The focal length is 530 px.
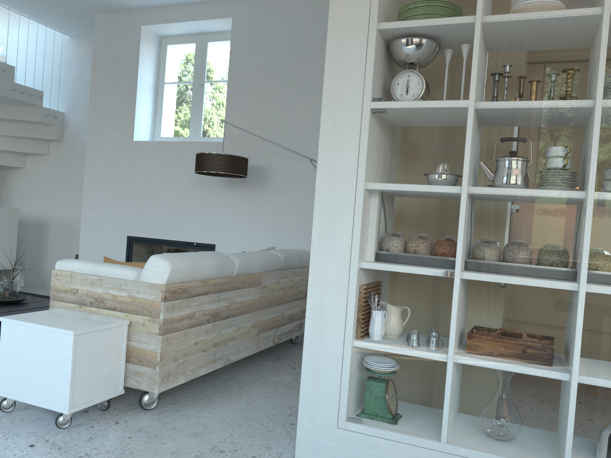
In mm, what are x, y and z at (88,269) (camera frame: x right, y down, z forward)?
(-1240, 191, 3016)

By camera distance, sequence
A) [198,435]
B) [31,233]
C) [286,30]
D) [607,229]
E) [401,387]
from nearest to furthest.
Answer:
[607,229]
[401,387]
[198,435]
[286,30]
[31,233]

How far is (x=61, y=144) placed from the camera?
6782mm

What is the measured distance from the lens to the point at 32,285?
6.96 metres

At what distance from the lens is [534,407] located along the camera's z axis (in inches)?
79.5

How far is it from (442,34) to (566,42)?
1.53ft

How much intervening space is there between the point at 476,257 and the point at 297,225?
2.94 meters

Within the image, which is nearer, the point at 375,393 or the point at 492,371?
the point at 492,371

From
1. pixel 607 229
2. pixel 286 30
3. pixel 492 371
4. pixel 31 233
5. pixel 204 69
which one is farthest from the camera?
pixel 31 233

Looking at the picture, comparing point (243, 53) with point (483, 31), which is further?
point (243, 53)

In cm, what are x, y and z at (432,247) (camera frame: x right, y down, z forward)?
(52, 5, 217)

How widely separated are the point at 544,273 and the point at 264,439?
5.03 ft

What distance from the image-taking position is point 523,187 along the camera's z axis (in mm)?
2041

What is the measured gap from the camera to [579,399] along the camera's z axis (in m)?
1.96

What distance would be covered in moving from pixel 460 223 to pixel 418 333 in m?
0.48

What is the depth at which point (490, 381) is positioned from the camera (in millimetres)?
2079

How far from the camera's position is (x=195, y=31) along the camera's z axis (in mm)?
5691

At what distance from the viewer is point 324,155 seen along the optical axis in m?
2.34

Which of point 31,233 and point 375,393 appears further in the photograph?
point 31,233

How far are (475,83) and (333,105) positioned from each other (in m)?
0.60

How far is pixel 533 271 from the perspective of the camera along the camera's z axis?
6.64 ft

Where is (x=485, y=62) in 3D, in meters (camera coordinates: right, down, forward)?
(0.72, -0.68, 2.10)

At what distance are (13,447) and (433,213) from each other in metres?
2.08
